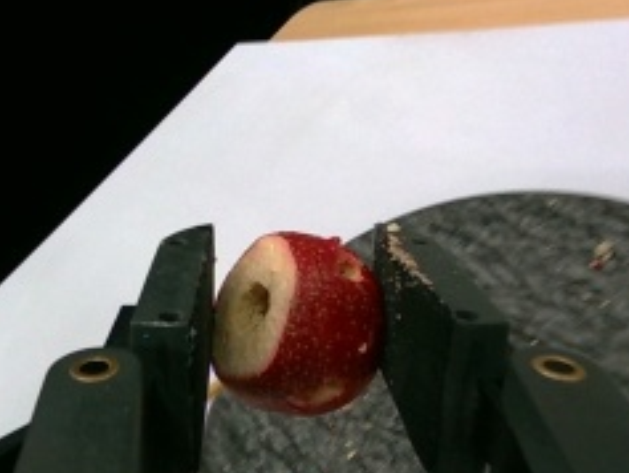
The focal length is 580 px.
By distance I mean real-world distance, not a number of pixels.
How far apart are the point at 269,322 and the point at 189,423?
0.80 inches

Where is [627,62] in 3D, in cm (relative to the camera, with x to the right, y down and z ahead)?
(15.6, -8.8, 30.5)

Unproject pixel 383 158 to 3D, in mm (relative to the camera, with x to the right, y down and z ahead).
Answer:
(40, -47, 348)

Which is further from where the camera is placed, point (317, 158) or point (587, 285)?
point (317, 158)

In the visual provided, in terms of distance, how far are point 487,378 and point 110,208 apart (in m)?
0.447

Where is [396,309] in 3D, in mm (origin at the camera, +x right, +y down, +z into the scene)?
(12, 11, 89)

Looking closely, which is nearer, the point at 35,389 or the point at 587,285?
the point at 587,285

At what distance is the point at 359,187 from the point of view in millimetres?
340

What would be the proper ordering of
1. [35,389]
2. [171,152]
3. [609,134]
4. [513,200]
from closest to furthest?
[513,200] → [609,134] → [35,389] → [171,152]

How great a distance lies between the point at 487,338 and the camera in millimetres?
72

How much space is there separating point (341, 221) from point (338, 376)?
0.243m

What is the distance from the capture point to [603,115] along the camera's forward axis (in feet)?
0.949

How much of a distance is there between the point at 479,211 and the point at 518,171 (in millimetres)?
51

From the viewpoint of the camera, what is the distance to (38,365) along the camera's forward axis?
37.0cm

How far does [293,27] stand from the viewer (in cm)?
55.2

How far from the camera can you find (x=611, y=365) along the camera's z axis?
0.198 m

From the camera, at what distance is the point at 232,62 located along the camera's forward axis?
55.7 centimetres

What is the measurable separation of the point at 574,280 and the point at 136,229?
0.309m

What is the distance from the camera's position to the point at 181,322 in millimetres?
70

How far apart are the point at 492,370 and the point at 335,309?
0.076 feet

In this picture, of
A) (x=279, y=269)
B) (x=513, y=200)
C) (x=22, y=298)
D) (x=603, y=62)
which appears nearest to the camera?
(x=279, y=269)

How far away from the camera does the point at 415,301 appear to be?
83 millimetres

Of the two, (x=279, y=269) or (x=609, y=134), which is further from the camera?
(x=609, y=134)
